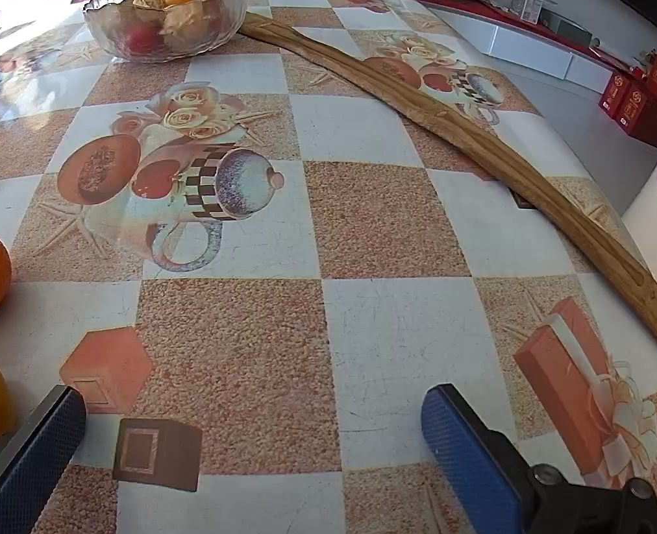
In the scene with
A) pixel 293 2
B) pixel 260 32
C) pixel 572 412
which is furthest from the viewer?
pixel 293 2

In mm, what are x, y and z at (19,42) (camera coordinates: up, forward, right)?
(237, 266, -297)

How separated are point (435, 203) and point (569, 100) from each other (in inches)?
88.29

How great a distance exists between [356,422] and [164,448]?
0.185 ft

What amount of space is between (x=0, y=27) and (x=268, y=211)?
1.624 ft

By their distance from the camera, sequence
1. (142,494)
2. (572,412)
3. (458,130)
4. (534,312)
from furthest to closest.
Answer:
1. (458,130)
2. (534,312)
3. (572,412)
4. (142,494)

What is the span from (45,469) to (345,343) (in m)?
0.096

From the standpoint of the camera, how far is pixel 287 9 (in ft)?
1.087

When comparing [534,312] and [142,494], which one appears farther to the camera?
[534,312]

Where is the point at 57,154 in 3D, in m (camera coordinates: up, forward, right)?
(0.060, 0.164, -0.136)

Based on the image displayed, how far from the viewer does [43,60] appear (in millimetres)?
237

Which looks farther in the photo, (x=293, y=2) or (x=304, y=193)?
(x=293, y=2)

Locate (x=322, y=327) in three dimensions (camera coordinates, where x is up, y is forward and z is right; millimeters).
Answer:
(-20, 130, -2)

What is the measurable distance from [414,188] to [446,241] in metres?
0.032

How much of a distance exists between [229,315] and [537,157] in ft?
0.663

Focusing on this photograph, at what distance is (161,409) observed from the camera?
4.09 inches

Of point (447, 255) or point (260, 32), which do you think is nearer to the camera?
point (447, 255)

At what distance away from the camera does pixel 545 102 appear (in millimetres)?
1637

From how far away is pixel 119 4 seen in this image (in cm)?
18.3

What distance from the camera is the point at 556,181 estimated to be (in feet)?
0.671

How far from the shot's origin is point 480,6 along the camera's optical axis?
160.6cm

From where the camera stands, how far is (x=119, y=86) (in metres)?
0.210

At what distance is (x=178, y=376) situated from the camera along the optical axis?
0.111 m
